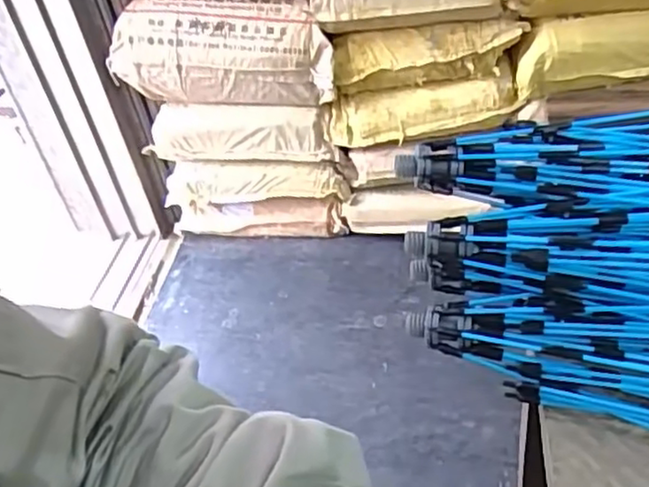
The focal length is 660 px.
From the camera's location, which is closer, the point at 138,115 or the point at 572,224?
the point at 572,224

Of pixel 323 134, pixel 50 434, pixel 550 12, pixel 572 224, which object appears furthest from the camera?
pixel 323 134

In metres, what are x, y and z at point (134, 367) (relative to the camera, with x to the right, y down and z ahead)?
(-0.090, 0.060, 0.333)

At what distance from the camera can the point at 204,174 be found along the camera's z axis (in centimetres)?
151.6

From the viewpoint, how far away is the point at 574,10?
1.243 meters

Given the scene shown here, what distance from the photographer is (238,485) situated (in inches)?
10.78

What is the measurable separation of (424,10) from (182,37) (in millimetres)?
486

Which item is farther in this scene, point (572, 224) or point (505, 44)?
point (505, 44)

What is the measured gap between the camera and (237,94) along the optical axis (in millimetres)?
1422

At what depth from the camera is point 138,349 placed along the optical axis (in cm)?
34.2

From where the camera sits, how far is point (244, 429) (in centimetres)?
29.6

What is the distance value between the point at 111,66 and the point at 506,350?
1.261m

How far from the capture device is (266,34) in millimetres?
1339

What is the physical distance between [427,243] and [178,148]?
122.6 cm

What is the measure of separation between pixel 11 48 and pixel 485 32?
0.967 metres

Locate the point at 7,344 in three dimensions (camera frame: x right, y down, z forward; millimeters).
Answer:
(-123, 39, 276)

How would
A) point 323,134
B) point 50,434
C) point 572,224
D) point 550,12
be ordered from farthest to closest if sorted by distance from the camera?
point 323,134
point 550,12
point 572,224
point 50,434

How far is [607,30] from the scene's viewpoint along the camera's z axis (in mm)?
1248

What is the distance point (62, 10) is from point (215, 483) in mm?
1335

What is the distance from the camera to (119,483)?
0.313 m

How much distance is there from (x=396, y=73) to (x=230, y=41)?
0.343 meters

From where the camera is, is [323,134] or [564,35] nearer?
[564,35]

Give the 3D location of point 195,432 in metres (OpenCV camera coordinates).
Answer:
(-0.056, 0.084, 0.303)
